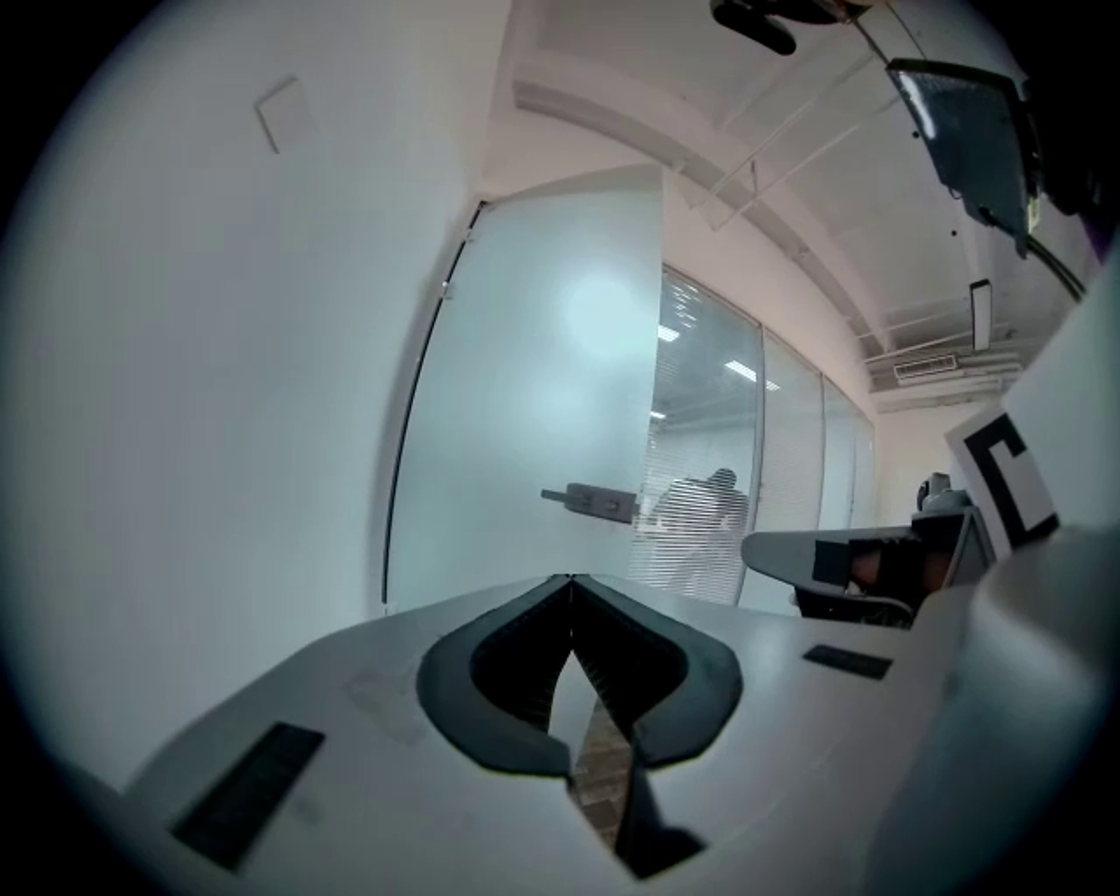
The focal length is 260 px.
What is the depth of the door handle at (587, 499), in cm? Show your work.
Physical size ≈ 23.3 cm
Edges: (545, 490), (634, 509)
Apparent size = √((634 − 545)² + (509 − 490)²) = 91 px
Distance from the camera = focal length × physical size ÷ apparent size = 260 × 23.3 ÷ 91 = 66.6 cm
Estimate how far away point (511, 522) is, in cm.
73.1
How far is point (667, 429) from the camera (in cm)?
132.2
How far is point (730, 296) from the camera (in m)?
1.521
